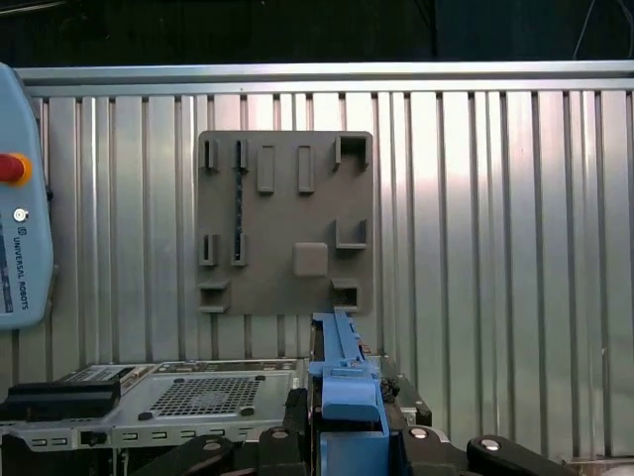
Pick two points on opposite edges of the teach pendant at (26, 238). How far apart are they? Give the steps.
True size ≈ 25.4 cm
Opposite edges: (26, 96), (26, 326)
Size in the image = 326 - 96 = 230 px
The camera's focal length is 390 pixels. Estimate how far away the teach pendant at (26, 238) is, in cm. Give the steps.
Distance from the camera = focal length * true size / size in the image = 390 * 25.4 / 230 = 43.1 cm
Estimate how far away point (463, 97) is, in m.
0.477
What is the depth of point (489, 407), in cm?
47.2
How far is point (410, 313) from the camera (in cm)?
47.2
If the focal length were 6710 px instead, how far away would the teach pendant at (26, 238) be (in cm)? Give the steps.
Distance from the camera = focal length * true size / size in the image = 6710 * 25.4 / 230 = 741.0 cm
